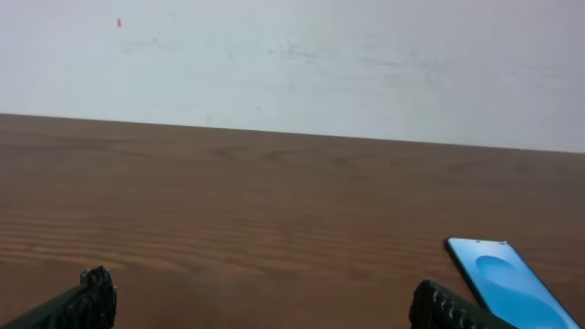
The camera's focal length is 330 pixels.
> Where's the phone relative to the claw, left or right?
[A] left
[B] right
[B]
